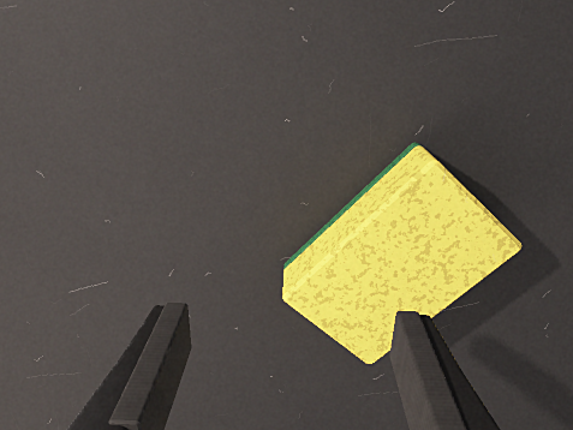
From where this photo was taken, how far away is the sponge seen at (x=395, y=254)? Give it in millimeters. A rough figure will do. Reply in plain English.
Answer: Roughly 206 millimetres.
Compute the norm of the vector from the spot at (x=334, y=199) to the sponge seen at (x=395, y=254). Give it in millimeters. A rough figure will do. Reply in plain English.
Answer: I'd say 47 millimetres.
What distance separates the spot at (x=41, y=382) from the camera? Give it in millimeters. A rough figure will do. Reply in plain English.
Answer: About 295 millimetres from the camera.
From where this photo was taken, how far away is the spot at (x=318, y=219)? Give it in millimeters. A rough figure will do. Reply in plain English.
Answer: The camera is 236 millimetres from the spot at (x=318, y=219).
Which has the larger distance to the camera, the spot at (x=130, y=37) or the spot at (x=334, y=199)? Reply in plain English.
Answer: I'd go with the spot at (x=334, y=199).
